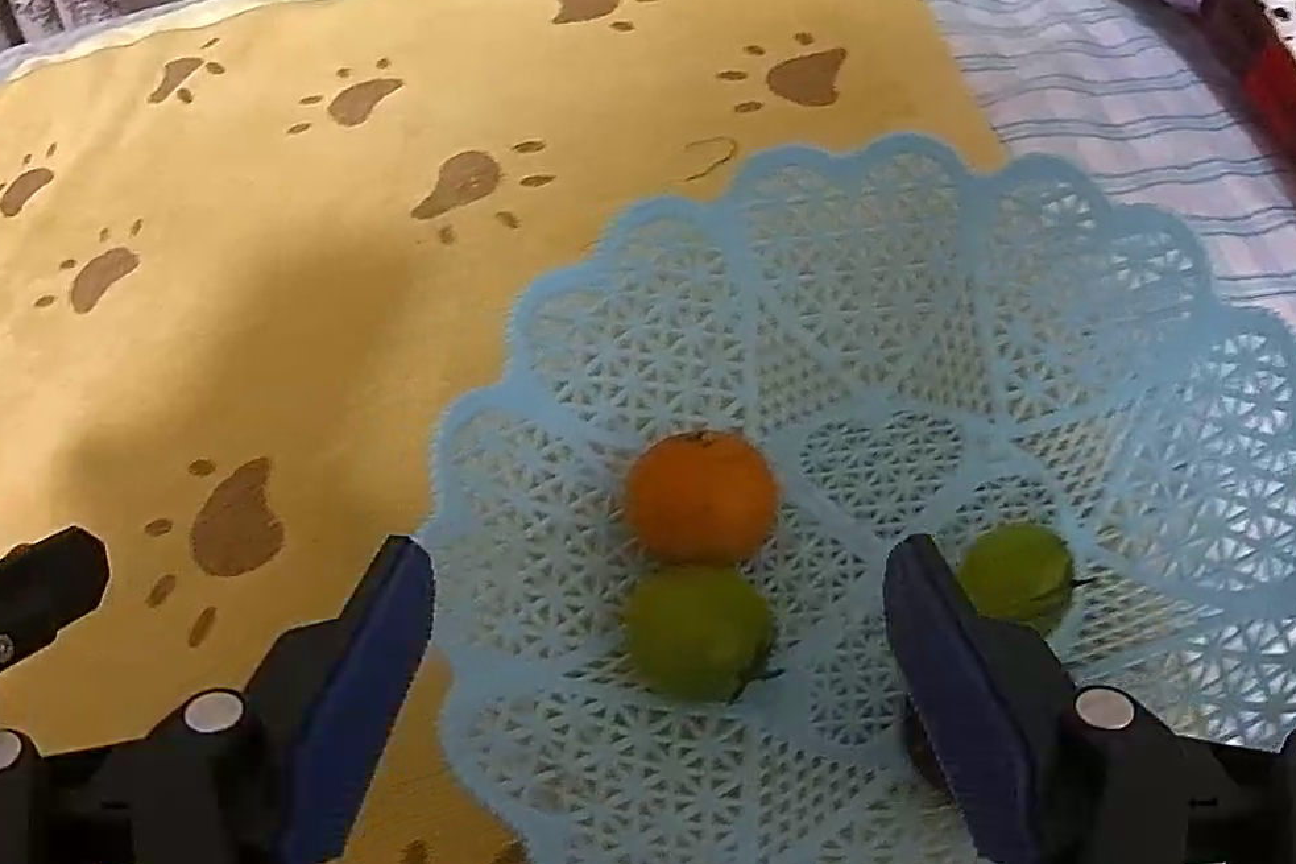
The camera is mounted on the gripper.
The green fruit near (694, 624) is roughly 34 mm across.
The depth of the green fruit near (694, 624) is 176 mm.
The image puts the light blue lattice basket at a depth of 230 mm.
